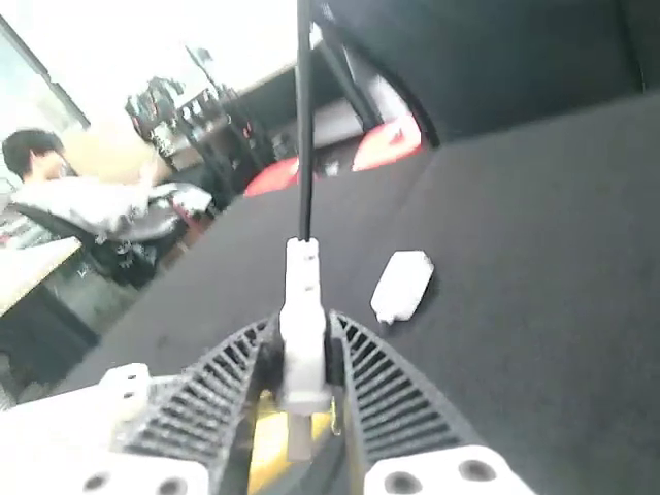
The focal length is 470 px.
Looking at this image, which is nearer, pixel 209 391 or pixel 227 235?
pixel 209 391

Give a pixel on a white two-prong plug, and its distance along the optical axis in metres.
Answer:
(304, 279), 0.124 metres

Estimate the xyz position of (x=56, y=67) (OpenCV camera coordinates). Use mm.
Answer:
(-1674, -1081, 2936)

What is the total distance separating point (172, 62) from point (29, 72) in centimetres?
97.3

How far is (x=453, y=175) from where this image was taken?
42.0 centimetres

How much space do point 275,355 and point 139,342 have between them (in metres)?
0.49

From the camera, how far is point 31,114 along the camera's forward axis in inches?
115.49

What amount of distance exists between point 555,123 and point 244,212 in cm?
43.3

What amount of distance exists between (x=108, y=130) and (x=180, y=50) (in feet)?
2.22

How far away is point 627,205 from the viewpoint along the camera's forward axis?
281 mm

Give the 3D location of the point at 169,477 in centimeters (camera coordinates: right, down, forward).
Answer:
(-2.3, 3.6, 7.1)

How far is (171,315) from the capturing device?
1.833 feet

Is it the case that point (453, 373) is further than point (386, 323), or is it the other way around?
point (386, 323)

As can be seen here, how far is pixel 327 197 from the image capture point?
1.793ft

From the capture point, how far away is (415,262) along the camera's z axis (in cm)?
33.7

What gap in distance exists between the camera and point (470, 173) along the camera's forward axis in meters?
0.41

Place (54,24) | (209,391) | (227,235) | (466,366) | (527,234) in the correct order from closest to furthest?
1. (209,391)
2. (466,366)
3. (527,234)
4. (227,235)
5. (54,24)

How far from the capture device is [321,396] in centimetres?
11.3
